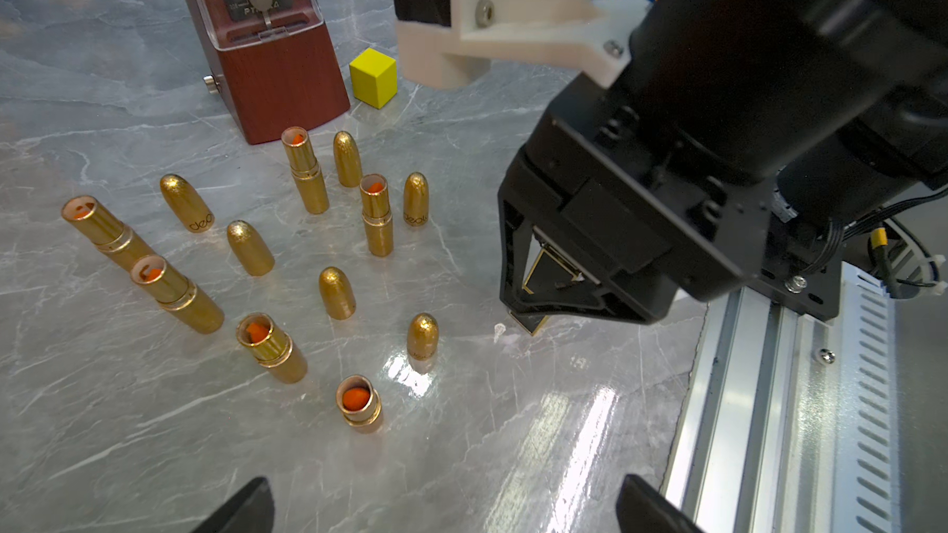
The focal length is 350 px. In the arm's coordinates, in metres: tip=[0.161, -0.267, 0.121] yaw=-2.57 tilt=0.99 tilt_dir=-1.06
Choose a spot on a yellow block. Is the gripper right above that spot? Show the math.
Yellow block: at (372, 67)
Where the gripper would land: (428, 501)
Offset right in the image ≈ -0.058 m
Offset up in the image ≈ 0.304 m
Image right, in the arm's axes = (cos(yaw), sin(yaw)) = (cos(-2.57), sin(-2.57)) = (-0.841, -0.541)
Image up, in the arm's axes = (-sin(yaw), cos(yaw)) = (0.541, -0.841)
Move = offset right * image right + offset up * image up = -0.058 * (-0.841, -0.541) + 0.304 * (0.541, -0.841) = (0.213, -0.224) m
Target = tip + move = (0.161, -0.267) + (0.213, -0.224) = (0.374, -0.491) m
Distance to move = sqrt(0.213^2 + (-0.224)^2) = 0.309 m
Lined up (within 0.02 m)? 0.309 >= 0.02, so no
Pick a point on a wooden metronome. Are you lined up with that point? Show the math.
Wooden metronome: at (260, 26)
Where the gripper would land: (428, 501)
Offset right in the image ≈ -0.129 m
Offset up in the image ≈ 0.272 m
Image right, in the arm's axes = (cos(yaw), sin(yaw)) = (cos(-2.57), sin(-2.57)) = (-0.841, -0.541)
Image up, in the arm's axes = (-sin(yaw), cos(yaw)) = (0.541, -0.841)
Move = offset right * image right + offset up * image up = -0.129 * (-0.841, -0.541) + 0.272 * (0.541, -0.841) = (0.256, -0.159) m
Target = tip + move = (0.161, -0.267) + (0.256, -0.159) = (0.417, -0.426) m
Distance to move = sqrt(0.256^2 + (-0.159)^2) = 0.301 m
Lined up (within 0.02 m)? 0.301 >= 0.02, so no
